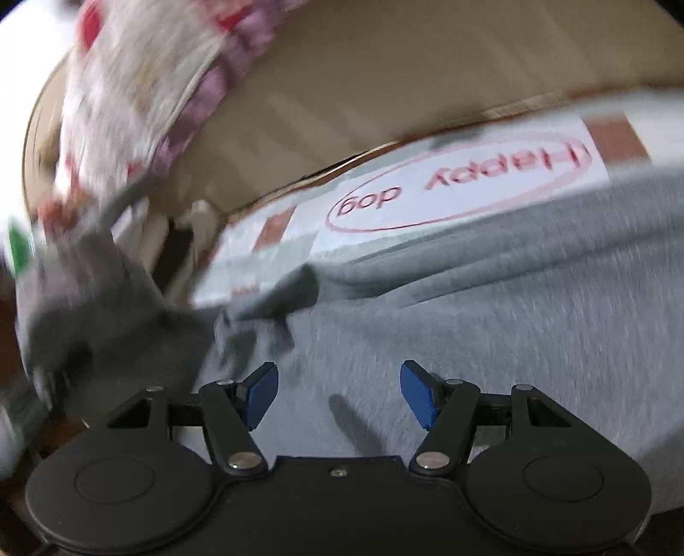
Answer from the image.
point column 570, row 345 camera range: 0.124 meters
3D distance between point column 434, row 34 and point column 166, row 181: 0.537 meters
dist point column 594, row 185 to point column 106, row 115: 0.720 meters
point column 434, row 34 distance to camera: 0.215 meters
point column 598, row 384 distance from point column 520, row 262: 0.079 meters
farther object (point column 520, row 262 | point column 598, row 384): point column 520, row 262
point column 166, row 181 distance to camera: 0.534 meters
